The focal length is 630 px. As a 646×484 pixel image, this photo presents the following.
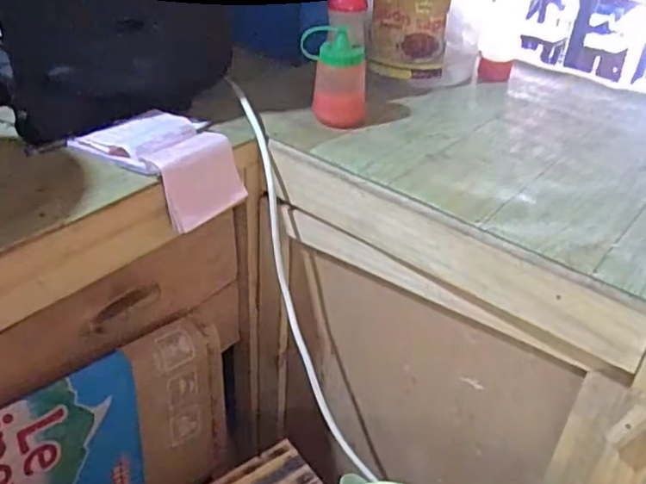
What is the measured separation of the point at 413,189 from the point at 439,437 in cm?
37.6

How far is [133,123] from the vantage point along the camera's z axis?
79.9 cm

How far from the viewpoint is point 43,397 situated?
678mm

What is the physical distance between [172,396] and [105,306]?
15.1 cm

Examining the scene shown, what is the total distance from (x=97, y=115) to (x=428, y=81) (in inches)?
19.24

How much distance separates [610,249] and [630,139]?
289 millimetres

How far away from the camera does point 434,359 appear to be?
2.741 feet

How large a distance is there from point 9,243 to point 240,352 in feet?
1.607

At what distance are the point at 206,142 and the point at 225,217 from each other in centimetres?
14.5

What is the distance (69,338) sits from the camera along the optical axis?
0.728 m

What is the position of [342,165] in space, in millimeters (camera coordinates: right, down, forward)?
(24, -95, 788)

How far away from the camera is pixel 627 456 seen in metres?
0.662

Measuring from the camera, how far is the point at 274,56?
3.224 feet

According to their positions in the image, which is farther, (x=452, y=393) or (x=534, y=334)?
(x=452, y=393)

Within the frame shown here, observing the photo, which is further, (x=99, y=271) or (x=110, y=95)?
(x=110, y=95)

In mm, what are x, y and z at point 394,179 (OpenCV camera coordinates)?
(84, -74, 754)

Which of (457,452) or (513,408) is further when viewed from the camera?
(457,452)

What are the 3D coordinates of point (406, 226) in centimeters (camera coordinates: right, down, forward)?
(9.8, -1.8, 74.1)

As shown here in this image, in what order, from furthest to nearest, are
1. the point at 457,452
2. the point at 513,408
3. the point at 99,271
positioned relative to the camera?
the point at 457,452 > the point at 513,408 > the point at 99,271

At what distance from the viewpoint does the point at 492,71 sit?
3.378 feet

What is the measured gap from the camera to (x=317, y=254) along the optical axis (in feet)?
2.898

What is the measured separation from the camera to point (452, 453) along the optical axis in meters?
0.895

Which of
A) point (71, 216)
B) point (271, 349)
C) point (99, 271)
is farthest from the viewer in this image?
point (271, 349)
